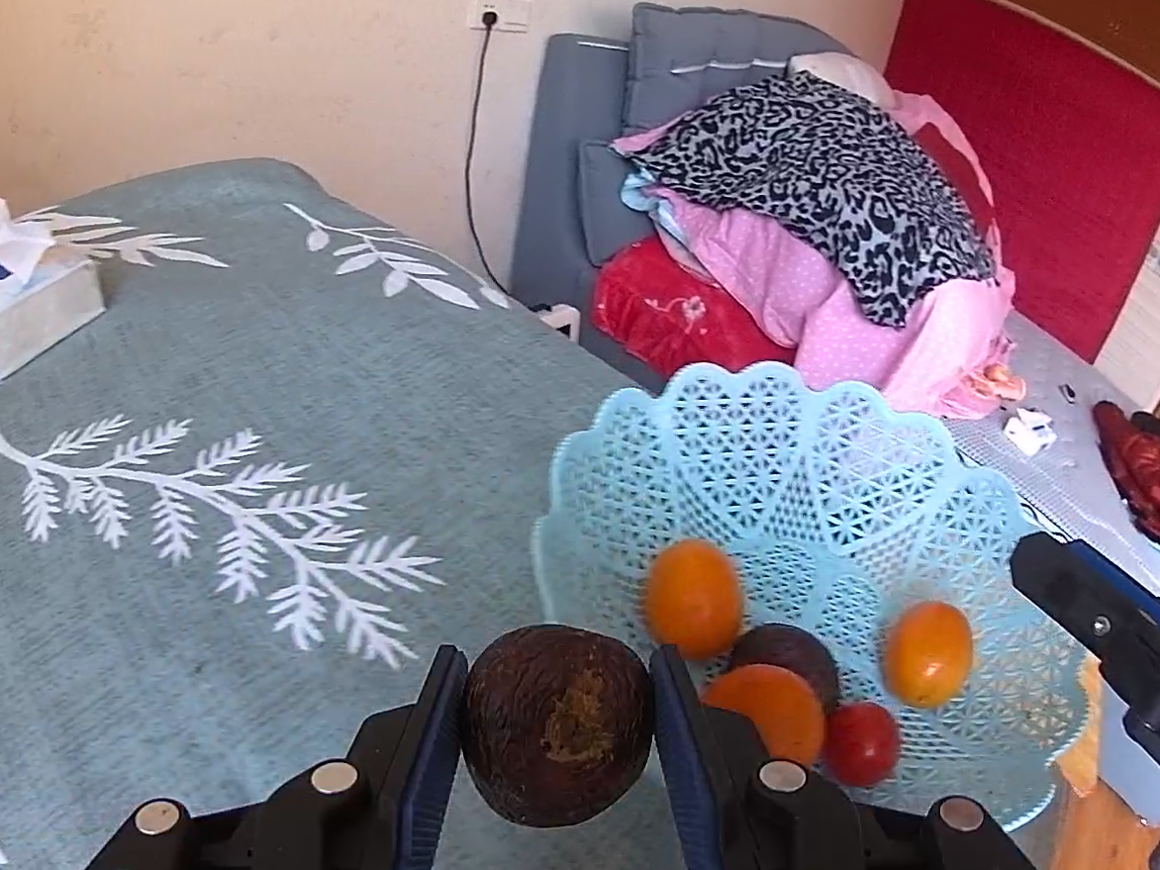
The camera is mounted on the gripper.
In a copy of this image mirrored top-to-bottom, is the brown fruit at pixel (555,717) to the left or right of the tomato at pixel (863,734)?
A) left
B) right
A
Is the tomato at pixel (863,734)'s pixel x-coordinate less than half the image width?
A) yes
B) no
B
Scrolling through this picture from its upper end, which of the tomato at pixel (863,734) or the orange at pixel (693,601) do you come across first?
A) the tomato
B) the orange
B
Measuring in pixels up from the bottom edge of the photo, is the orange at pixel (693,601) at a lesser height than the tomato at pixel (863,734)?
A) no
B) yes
A
